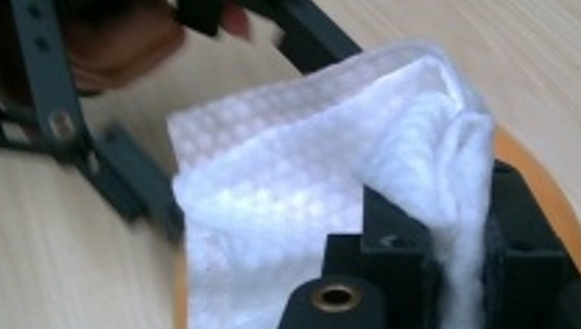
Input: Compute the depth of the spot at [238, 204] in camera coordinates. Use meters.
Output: 0.115
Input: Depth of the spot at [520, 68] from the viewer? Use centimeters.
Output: 29.6
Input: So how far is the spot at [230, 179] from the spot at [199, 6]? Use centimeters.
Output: 11.7
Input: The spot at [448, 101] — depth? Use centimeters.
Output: 11.0
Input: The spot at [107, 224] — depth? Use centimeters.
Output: 26.6
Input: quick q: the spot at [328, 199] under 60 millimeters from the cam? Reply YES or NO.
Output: NO.
